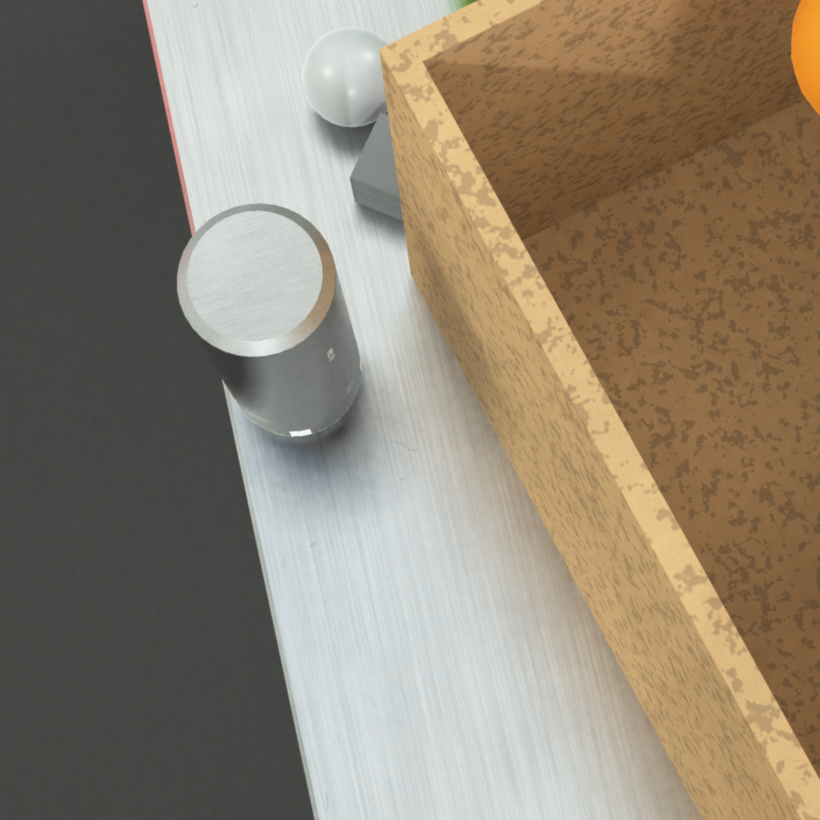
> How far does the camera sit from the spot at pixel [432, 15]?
~765 millimetres
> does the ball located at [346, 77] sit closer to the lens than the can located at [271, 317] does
nope
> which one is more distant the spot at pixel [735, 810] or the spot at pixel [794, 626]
the spot at pixel [794, 626]
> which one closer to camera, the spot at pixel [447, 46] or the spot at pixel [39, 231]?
the spot at pixel [447, 46]
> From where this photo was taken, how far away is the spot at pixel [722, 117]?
~715 millimetres
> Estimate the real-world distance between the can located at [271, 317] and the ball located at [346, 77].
~158 millimetres
